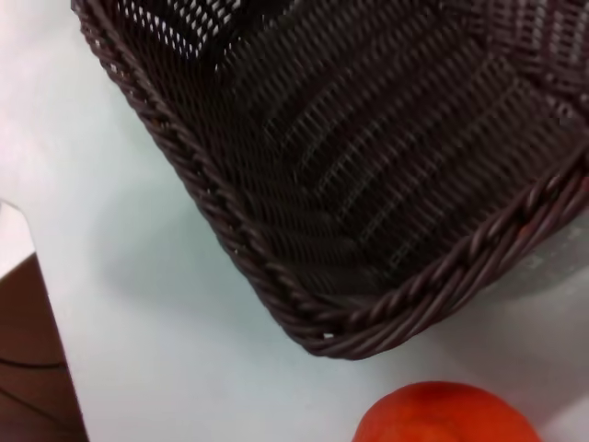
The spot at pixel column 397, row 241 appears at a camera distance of 27 cm.
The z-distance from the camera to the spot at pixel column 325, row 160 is 30 cm.
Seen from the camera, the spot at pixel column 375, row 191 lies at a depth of 28 cm.
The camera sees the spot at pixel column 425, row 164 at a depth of 28 cm.
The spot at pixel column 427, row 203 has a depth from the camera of 27 cm.
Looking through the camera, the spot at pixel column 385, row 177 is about 28 cm away.
